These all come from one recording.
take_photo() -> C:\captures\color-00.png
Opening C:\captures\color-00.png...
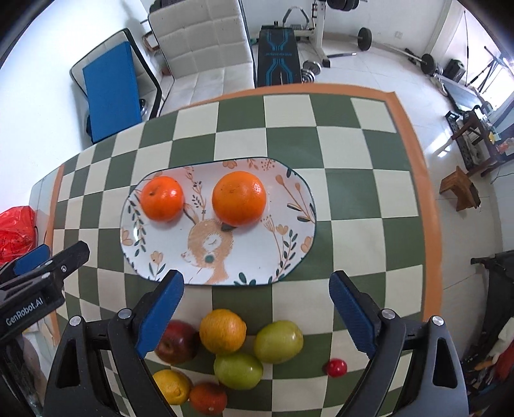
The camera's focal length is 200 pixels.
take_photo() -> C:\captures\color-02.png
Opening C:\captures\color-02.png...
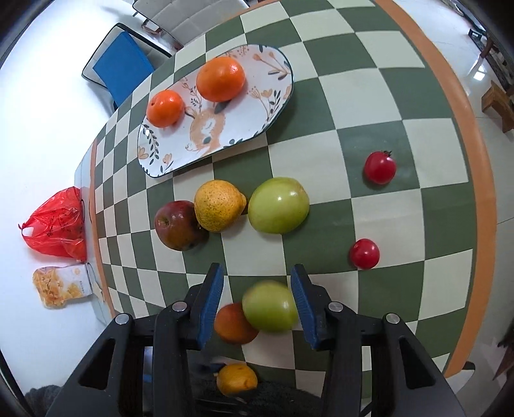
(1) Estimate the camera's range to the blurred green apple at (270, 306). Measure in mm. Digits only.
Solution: 175
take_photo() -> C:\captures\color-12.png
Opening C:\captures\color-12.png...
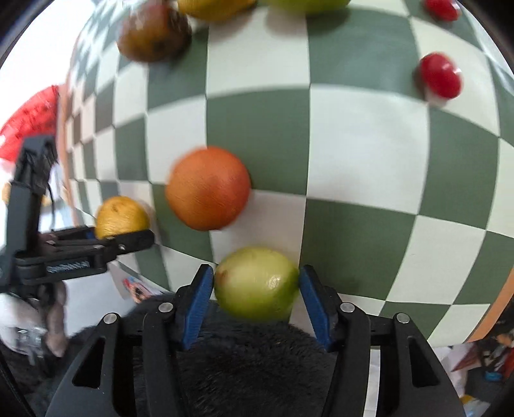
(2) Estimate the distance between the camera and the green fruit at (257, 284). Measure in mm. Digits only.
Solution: 101
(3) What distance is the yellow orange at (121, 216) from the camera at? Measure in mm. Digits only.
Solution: 149
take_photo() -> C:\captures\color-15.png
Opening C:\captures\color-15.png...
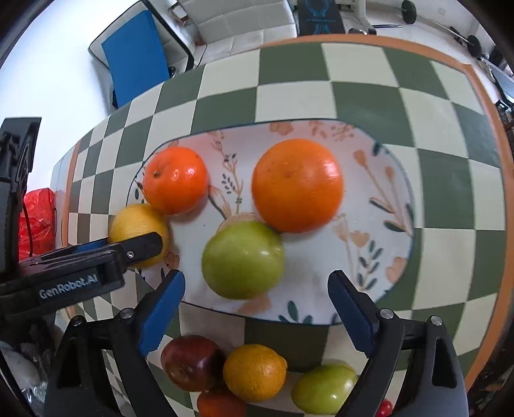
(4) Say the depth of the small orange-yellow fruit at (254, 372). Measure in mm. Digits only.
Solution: 118
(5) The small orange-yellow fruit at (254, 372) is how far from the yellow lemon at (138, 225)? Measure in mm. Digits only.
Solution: 151
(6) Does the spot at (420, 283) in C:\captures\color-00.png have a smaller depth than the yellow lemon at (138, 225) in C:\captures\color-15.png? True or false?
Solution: false
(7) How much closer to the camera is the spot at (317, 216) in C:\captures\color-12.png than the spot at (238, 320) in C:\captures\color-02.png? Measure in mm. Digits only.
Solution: 80
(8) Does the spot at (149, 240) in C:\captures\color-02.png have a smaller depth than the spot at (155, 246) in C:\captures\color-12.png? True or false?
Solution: false
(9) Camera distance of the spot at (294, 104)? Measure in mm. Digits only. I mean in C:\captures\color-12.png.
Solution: 105
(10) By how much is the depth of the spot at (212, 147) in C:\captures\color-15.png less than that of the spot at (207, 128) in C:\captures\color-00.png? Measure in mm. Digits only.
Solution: 124
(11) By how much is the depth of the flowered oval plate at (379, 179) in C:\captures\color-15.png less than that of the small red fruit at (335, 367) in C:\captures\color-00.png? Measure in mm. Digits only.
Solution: 59
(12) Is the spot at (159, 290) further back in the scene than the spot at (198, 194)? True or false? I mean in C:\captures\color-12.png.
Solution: true
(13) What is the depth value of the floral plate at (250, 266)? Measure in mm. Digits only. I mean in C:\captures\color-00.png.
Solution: 234
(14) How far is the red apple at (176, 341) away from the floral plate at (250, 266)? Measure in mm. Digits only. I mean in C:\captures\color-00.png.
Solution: 133
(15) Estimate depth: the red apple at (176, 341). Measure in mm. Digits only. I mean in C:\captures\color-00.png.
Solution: 189
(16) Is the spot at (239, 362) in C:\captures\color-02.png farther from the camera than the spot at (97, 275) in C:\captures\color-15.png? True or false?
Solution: true
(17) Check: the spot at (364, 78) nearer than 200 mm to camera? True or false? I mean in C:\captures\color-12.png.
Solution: true
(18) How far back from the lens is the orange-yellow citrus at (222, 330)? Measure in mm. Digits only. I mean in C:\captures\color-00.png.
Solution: 186
